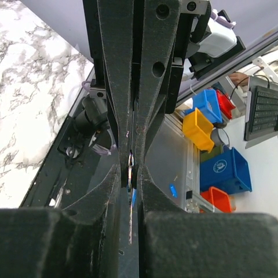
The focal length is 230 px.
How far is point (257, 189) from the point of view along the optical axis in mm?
2275

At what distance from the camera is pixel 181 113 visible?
106.7 cm

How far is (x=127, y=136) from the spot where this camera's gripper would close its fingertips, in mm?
22

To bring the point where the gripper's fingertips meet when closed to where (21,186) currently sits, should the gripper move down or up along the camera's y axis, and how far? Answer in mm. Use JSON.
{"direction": "down", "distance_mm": 75}

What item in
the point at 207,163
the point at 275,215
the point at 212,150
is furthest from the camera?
the point at 212,150

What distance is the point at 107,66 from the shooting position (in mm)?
147

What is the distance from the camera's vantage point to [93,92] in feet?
0.674

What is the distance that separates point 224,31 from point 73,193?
0.460 metres

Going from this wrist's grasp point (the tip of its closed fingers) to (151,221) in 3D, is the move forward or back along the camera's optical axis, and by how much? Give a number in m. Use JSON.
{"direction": "back", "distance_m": 0.117}

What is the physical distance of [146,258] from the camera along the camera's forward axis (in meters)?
0.030

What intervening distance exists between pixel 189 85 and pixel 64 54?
42.4 cm

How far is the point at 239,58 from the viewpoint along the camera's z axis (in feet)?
2.246

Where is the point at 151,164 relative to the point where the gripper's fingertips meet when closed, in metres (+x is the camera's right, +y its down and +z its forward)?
(0.048, 0.065, 0.622)

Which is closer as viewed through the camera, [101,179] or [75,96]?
[101,179]

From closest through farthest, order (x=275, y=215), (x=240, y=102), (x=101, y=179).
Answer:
(x=101, y=179) < (x=240, y=102) < (x=275, y=215)

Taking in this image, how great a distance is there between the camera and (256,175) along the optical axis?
2.368 metres

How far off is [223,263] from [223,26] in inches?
18.82

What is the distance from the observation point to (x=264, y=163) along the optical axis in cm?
236.9

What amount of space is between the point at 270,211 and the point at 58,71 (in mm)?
2218

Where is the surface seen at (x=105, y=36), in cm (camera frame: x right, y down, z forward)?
(-2.1, -6.3, 14.0)

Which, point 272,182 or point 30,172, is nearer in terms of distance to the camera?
point 30,172

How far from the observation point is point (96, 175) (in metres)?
0.594

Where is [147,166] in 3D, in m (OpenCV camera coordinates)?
(0.029, 0.090, 0.742)

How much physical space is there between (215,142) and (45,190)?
2.542 m

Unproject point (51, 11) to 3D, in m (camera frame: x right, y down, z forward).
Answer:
(-0.267, -0.388, 0.688)

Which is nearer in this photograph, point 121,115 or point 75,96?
point 121,115

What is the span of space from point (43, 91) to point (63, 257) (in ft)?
2.000
